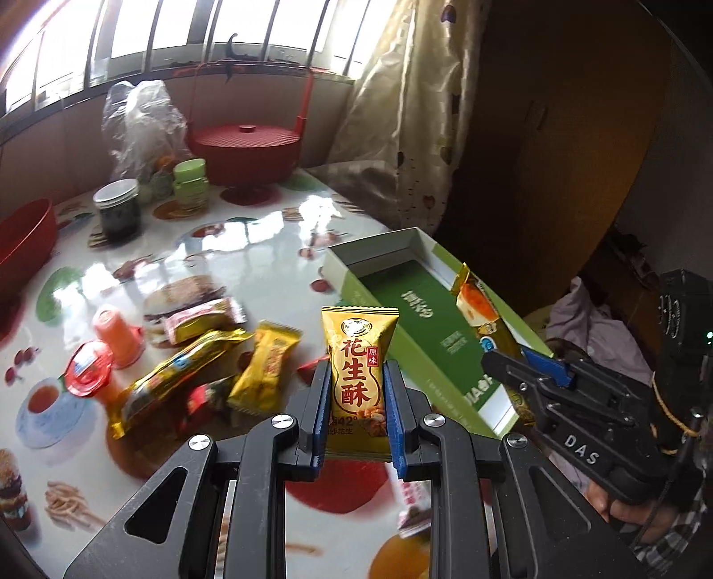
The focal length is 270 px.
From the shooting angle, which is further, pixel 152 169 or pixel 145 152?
pixel 152 169

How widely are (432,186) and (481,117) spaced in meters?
0.361

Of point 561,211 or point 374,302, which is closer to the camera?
point 374,302

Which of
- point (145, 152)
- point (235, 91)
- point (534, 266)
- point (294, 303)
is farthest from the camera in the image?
point (534, 266)

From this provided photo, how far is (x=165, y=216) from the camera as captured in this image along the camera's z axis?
1.034 ft

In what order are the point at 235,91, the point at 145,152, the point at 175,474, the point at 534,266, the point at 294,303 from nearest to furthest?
the point at 175,474, the point at 294,303, the point at 145,152, the point at 235,91, the point at 534,266

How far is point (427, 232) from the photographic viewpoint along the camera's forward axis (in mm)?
732

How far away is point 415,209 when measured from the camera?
0.706 meters

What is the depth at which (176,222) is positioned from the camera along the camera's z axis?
31.0 cm

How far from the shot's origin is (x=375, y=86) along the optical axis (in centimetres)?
61.1

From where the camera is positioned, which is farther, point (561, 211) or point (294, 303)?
point (561, 211)

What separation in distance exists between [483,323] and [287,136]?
1.561ft

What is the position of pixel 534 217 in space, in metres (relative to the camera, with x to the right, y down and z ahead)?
(0.616, -0.279, 0.755)

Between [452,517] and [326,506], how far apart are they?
147 millimetres

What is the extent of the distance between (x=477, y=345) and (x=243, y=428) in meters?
0.247

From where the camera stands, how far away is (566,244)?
0.708 meters

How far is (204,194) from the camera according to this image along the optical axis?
34.6cm

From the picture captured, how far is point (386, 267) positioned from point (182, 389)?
26.1 cm

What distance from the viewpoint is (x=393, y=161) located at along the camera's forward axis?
0.661 m

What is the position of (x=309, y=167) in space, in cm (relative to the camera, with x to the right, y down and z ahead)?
(-13.3, -39.0, 73.7)

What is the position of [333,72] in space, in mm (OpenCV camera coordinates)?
(-61, -674, 608)

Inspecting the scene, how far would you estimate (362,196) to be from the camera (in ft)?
2.244

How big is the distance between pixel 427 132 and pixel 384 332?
0.699 m
